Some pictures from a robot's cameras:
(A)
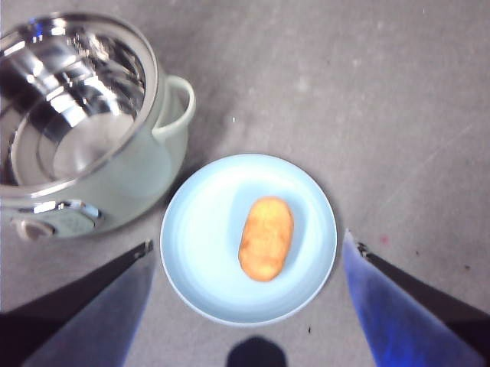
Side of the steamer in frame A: left.
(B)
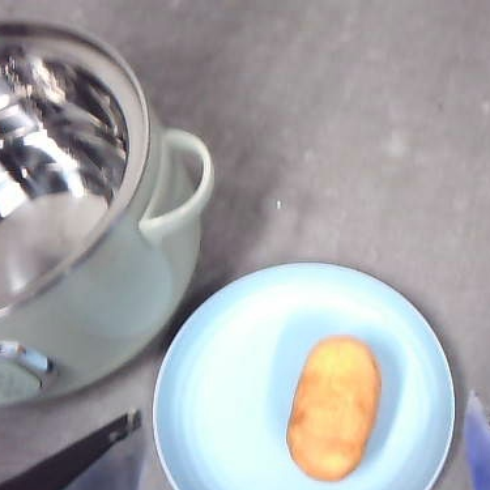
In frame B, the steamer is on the left.
